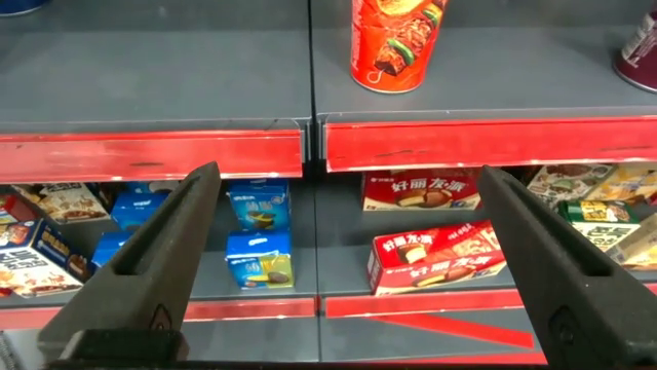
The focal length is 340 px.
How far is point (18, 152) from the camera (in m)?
0.262
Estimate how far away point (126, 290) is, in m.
0.073
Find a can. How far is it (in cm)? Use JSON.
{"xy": [395, 25], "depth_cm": 24.4}
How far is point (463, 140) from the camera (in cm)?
27.8
